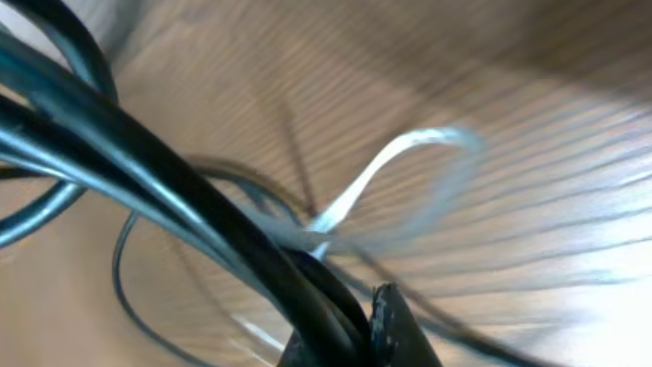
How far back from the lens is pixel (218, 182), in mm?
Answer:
274 millimetres
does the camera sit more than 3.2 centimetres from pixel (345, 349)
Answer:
yes
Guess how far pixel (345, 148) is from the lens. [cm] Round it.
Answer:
20 centimetres
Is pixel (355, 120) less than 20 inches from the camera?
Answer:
yes
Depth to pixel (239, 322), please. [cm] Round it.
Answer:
30 centimetres
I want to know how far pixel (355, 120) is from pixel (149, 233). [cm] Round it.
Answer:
22 centimetres
